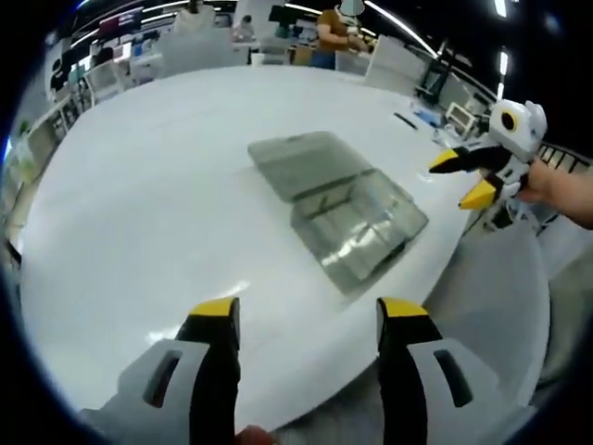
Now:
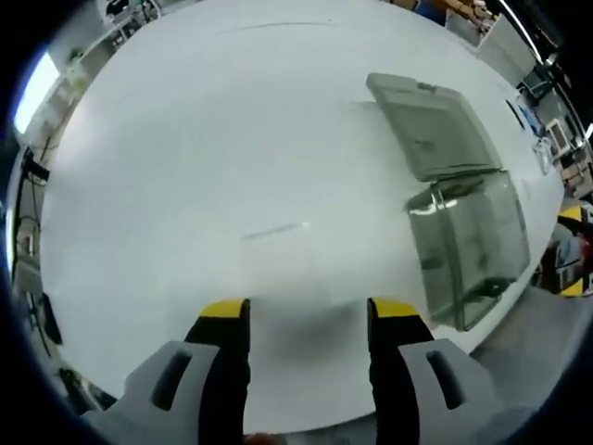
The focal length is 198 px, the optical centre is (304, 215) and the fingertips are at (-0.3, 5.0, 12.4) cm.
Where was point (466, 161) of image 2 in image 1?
[334, 177]
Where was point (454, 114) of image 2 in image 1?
[324, 148]
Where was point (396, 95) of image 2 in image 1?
[267, 155]
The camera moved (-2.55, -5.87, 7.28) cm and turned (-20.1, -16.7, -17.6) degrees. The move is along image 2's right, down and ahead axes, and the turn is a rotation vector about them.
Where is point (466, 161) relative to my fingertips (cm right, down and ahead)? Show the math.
Match in image 1: (334, 177)
Lens distortion: too large to triangulate
Depth ≈ 14.6 cm
Right of the camera ≈ 16.6 cm
Down from the camera ≈ -5.6 cm
From the fingertips = (right, down, depth) − fingertips = (16.6, -5.6, 14.6) − (-0.3, 5.0, 12.4) = (16.9, -10.6, 2.2) cm
Between the fingers? no
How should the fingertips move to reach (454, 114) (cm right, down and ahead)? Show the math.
Match in image 1: (324, 148)
Lens distortion: too large to triangulate
Depth ≈ 17.3 cm
Right of the camera ≈ 19.2 cm
Down from the camera ≈ -13.0 cm
From the fingertips = (right, down, depth) − fingertips = (19.2, -13.0, 17.3) − (-0.3, 5.0, 12.4) = (19.5, -18.0, 4.9) cm
Between the fingers? no
